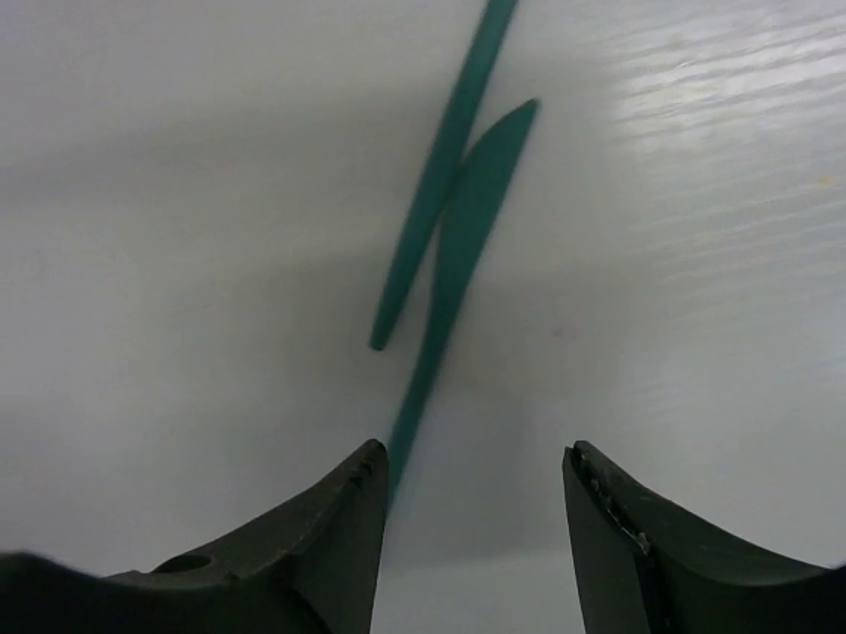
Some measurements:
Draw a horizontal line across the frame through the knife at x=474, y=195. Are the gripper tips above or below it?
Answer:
below
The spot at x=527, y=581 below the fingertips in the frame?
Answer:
yes
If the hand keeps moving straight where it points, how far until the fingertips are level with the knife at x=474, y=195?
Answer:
0.058 metres
